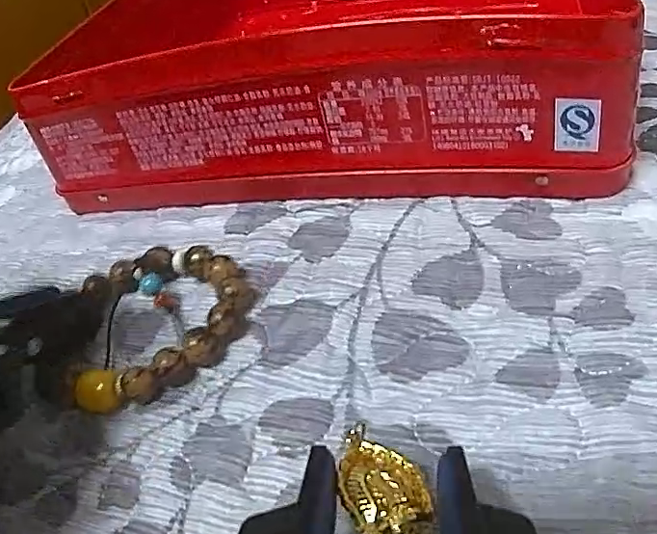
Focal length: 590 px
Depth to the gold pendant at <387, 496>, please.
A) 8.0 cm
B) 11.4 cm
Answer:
B)
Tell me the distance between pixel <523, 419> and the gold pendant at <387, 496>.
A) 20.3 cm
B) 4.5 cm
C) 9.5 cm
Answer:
B)
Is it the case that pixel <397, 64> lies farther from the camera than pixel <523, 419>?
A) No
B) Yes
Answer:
B)
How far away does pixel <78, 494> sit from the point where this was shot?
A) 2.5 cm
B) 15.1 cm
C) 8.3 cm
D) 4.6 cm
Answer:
B)
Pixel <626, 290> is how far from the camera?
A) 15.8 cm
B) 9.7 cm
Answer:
A)
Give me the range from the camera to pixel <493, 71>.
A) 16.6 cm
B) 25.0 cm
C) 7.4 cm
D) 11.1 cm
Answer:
A)
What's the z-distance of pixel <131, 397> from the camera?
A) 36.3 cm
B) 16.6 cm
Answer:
B)
